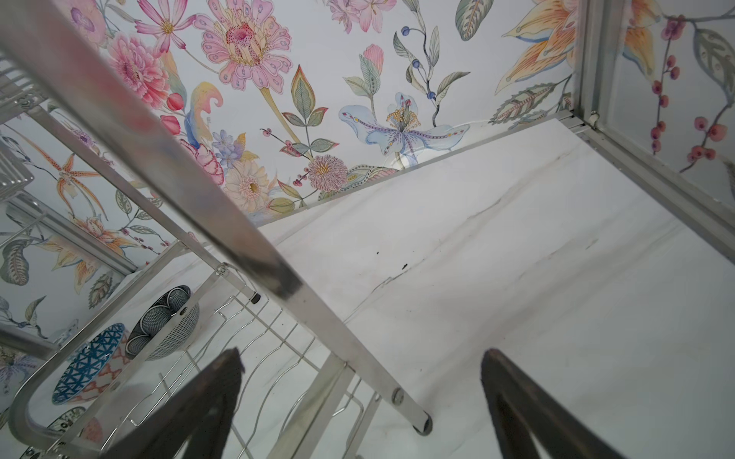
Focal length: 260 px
> Kindly provide the distance between the surface at column 641, row 418 and the surface at column 392, row 183.
about 38.0 cm
> Kindly provide the distance between the surface at column 438, row 244 and the surface at column 526, row 332.
about 13.4 cm
> Kindly provide the distance between the surface at column 506, row 83 and the surface at column 178, row 341.
about 65.0 cm
> is the camera less than 20 cm away from the surface at column 178, row 341
no
